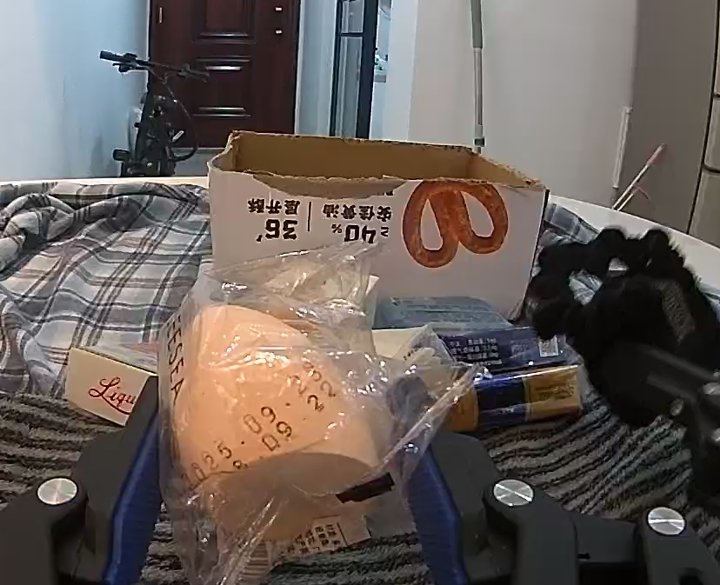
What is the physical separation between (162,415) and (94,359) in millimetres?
103

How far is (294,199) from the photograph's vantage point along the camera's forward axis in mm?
301

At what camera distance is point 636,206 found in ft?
6.141

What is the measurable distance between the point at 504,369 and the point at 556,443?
4.2 centimetres

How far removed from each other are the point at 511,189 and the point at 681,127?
1.745m

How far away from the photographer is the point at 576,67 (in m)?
1.745

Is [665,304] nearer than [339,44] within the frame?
Yes

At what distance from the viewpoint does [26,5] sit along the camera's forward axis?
1.236 metres

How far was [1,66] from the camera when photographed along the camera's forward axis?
3.736 ft

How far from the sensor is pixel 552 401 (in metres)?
0.223

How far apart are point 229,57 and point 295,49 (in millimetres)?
536

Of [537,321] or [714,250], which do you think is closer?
[537,321]

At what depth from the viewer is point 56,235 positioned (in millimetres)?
412

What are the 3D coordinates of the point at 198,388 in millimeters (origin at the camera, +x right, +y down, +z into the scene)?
(-29, 18, 94)

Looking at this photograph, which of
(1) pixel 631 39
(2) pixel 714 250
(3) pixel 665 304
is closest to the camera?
(3) pixel 665 304

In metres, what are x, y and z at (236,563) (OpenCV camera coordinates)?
(-0.022, 0.052, 0.091)

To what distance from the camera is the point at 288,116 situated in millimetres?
4170

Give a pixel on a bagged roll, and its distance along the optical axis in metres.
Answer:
(276, 412), 0.091 metres
